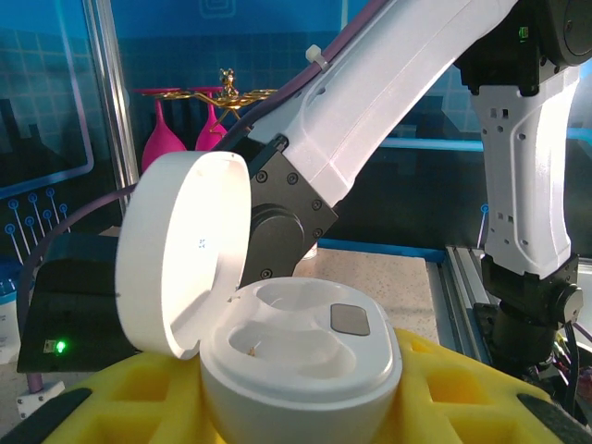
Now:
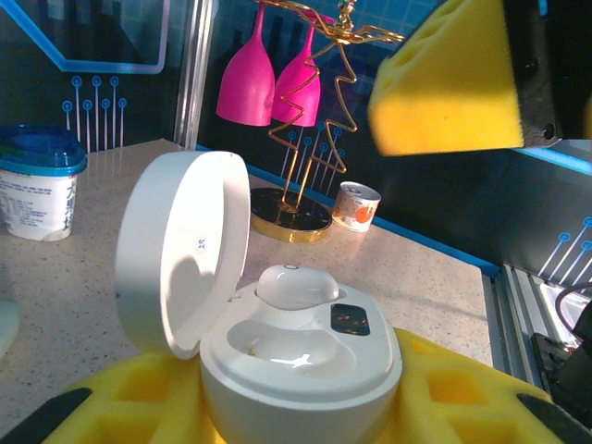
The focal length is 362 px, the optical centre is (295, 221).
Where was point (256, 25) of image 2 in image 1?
[157, 113]
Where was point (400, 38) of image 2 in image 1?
[277, 93]
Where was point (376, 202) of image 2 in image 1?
hidden
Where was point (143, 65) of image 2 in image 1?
[74, 168]
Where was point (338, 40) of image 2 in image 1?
[229, 107]
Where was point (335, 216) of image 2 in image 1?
hidden
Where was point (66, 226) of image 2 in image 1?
hidden
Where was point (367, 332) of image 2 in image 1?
on the gripper
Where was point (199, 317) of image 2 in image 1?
on the gripper
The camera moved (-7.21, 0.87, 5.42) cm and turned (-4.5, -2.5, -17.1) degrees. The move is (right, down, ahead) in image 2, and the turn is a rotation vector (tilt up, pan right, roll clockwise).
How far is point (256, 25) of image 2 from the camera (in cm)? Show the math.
Same point in image 1: (157, 113)
Lens distortion: small
With the camera's turn undone = (157, 113) rotated by (4.5, 2.5, 17.1) degrees = (213, 49)
Shift in x = 213 - 256 = -43 px
Pixels from centre = 213 - 295 = -82 px
Depth = (focal length * move right - pixels from centre * move ahead) / shift = (362 * (-7.21) - (-82) * 5.42) / (-43) = (-2610.02 - (-444.44)) / (-43) = -2165.58 / (-43) = 50.4 cm
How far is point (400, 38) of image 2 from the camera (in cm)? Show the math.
Same point in image 1: (277, 93)
Lens distortion: small
With the camera's turn undone = (277, 93) rotated by (4.5, 2.5, 17.1) degrees = (336, 63)
Shift in x = 336 - 400 = -64 px
Pixels from centre = 336 - 295 = 41 px
Depth = (focal length * move right - pixels from centre * move ahead) / shift = (362 * (-7.21) - 41 * 5.42) / (-64) = (-2610.02 - 222.22) / (-64) = -2832.24 / (-64) = 44.3 cm
